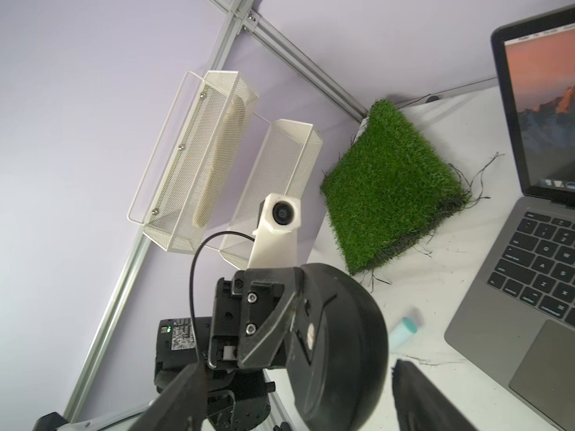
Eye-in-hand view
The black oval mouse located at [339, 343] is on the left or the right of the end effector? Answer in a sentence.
The black oval mouse located at [339, 343] is positioned to the gripper's right.

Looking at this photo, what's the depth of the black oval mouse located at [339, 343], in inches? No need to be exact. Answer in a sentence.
The black oval mouse located at [339, 343] has a depth from the camera of 4 inches.

